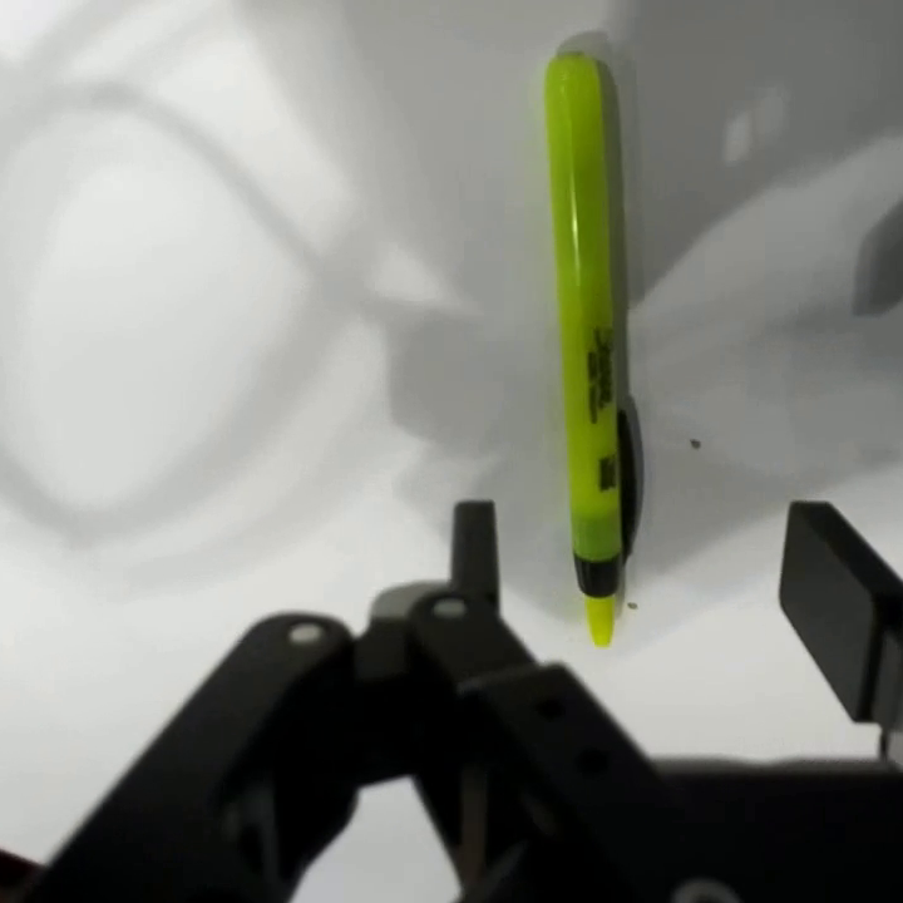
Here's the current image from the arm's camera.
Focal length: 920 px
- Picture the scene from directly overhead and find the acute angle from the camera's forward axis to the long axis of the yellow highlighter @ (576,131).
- 5 deg
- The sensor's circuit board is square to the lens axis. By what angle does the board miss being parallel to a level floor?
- 32 deg
